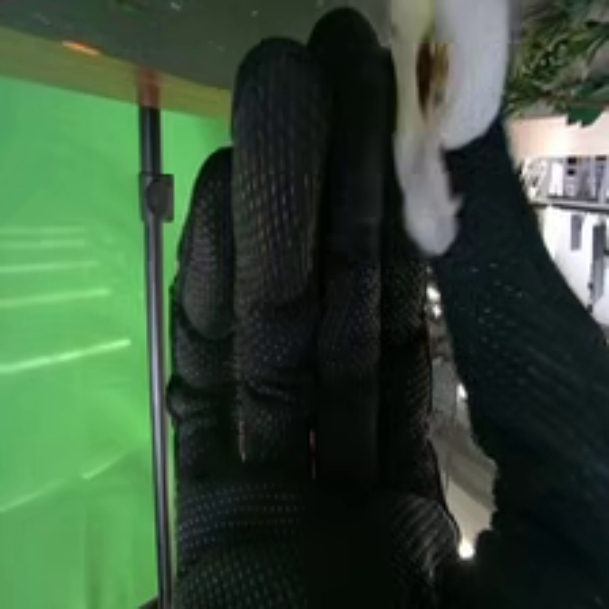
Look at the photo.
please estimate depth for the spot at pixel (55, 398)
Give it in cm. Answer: 100.3 centimetres
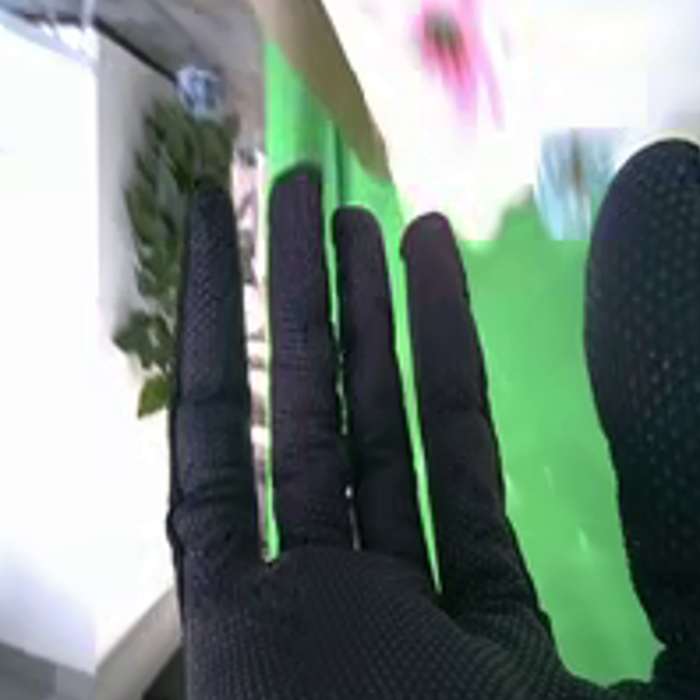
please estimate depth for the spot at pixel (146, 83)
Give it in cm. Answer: 283.6 centimetres
